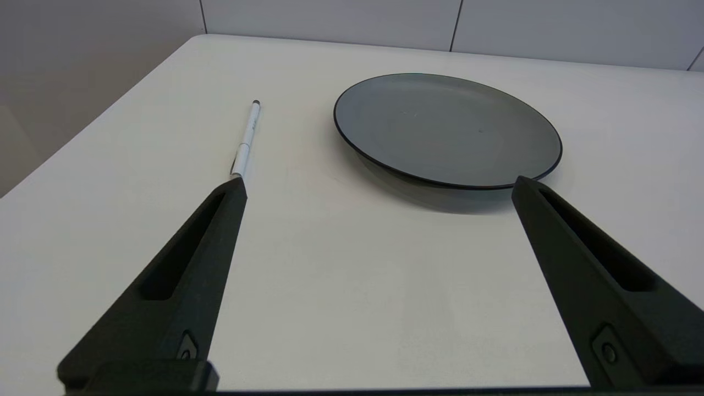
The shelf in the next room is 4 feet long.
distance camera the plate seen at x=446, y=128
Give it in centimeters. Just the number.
37.7
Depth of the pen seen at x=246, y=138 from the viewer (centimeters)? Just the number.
34.5
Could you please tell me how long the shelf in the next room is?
The shelf in the next room is 4 feet long.
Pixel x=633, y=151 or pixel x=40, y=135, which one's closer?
pixel x=633, y=151
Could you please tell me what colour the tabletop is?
The tabletop is white.
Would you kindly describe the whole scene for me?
A round grey plate with a dark rim and a slim white pen rest on a table. Two dark gripper fingers reach in from the lower left and lower right, and pale panels stand behind the table.
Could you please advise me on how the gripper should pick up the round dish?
Grip it gently by its rim and keep it level while lifting.
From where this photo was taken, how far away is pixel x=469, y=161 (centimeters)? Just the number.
33.5
